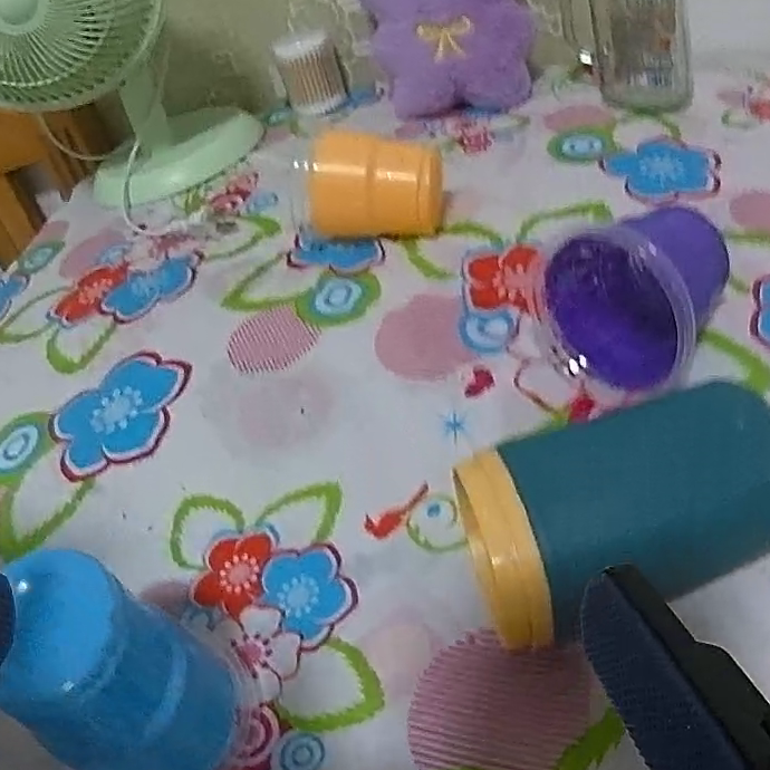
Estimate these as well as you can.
Does the object located at 375,183 measure less than 40mm from side to side? No.
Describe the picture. A gripper reaches over a table with a colourful floral cloth, where several cups lie on their sides near a fan and other household items.
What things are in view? Blue, orange and purple cups, a teal container with a yellow rim, a green fan, a purple plush item, a glass jar, a small tub of thin sticks and a gripper are on or above a floral tablecloth.
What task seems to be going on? Probably picking up or arranging cups.
